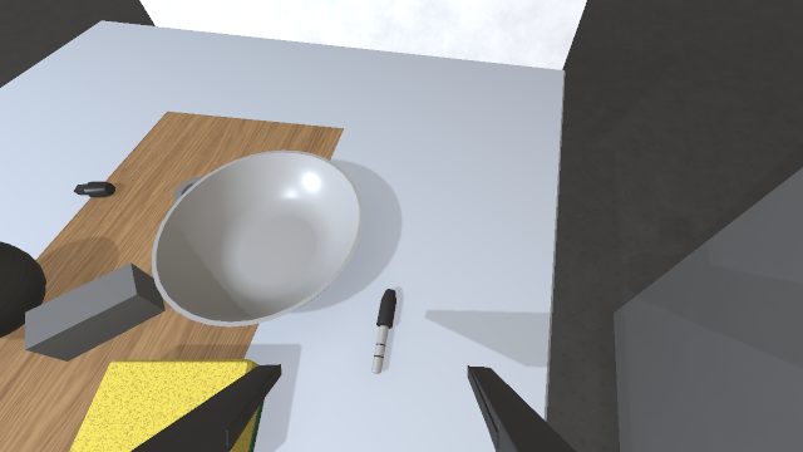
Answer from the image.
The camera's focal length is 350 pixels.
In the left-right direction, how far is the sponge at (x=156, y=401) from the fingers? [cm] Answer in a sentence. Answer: Centering the tool tip on the sponge at (x=156, y=401) calls for a sideways translation of 12.5 cm to the left.
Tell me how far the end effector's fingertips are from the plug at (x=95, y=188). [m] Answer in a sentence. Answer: The plug at (x=95, y=188) lies roughly 0.330 m from the fingertips.
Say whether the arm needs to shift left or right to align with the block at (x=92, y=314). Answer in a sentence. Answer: The side of the gripper that the block at (x=92, y=314) is on is the left.
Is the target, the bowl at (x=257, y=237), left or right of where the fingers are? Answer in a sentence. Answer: For alignment with the bowl at (x=257, y=237), the direction of travel is left.
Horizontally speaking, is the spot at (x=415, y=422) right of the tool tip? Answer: Yes.
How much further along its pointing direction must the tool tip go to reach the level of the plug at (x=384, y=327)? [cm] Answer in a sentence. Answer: Looking down the gripper's axis, the fingertips are behind the plug at (x=384, y=327) by 9.6 cm.
